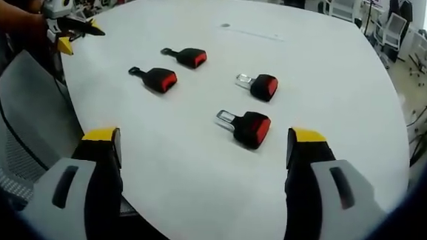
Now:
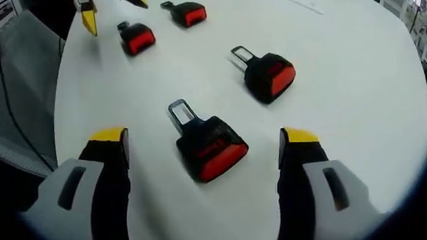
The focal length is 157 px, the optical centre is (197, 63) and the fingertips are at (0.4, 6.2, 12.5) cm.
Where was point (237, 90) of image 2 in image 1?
[247, 99]
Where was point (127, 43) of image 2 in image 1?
[159, 84]
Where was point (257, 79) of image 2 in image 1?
[260, 87]
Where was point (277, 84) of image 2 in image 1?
[271, 89]
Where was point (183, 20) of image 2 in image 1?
[192, 63]
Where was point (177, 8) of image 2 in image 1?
[184, 54]
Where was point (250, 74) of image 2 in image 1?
[253, 88]
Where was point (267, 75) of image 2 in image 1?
[264, 85]
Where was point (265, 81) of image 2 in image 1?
[264, 88]
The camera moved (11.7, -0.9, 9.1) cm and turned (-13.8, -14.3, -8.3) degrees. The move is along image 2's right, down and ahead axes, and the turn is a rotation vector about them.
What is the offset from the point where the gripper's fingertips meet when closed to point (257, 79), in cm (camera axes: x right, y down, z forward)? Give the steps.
Same point in image 1: (260, 87)
Lens distortion: too large to triangulate
Depth by eye ~ 15.7 cm
Right of the camera ~ 6.4 cm
Down from the camera ~ 1.7 cm
From the fingertips = (right, down, depth) - fingertips = (6.4, 1.7, 15.7) - (0.4, 6.2, 12.5) = (6.0, -4.5, 3.2) cm
Would closing now pinch that exact spot? no
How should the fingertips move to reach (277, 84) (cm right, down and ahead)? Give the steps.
Same point in image 1: (271, 89)
Lens distortion: too large to triangulate
Depth by eye ~ 14.7 cm
Right of the camera ~ 8.3 cm
Down from the camera ~ 2.2 cm
From the fingertips = (right, down, depth) - fingertips = (8.3, 2.2, 14.7) - (0.4, 6.2, 12.5) = (7.9, -4.0, 2.2) cm
Would closing now pinch that exact spot? no
